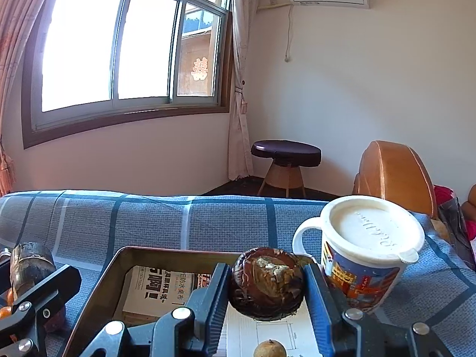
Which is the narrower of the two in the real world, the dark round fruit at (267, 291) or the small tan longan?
small tan longan

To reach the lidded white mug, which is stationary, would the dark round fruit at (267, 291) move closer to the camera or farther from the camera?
farther

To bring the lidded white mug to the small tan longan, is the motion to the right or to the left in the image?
left

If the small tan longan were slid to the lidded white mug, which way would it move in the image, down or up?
up

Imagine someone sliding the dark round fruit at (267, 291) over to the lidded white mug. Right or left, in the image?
right

